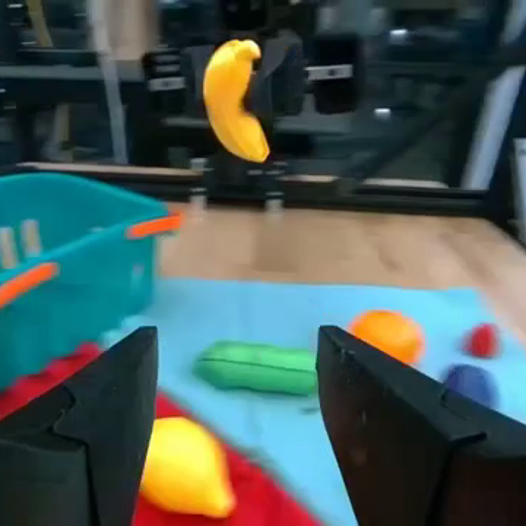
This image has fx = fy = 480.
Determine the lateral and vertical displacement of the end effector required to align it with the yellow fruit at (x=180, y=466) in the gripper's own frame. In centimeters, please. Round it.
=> The lateral and vertical move bringing the gripper in line with the yellow fruit at (x=180, y=466) is 2 centimeters left and 12 centimeters down.
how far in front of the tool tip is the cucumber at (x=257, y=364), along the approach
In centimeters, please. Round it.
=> The axial distance from the jaws to the cucumber at (x=257, y=364) is 18 centimeters.
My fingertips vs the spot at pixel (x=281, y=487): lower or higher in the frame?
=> In the frame, the fingertips appear higher than the spot at pixel (x=281, y=487).
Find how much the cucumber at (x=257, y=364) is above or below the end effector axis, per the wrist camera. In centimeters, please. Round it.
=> Measured in the wrist cam image, the cucumber at (x=257, y=364)'s vertical distance from the end effector's aim line is 11 centimeters down.
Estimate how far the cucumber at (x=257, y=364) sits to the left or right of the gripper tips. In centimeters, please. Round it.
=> To be in line with the cucumber at (x=257, y=364), the fingertips should slide 3 centimeters right.
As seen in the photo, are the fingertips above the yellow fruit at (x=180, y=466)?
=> Yes.
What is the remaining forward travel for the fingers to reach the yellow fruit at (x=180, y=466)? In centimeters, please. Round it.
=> The fingertips would draw level with the yellow fruit at (x=180, y=466) after a forward move of 9 centimeters.
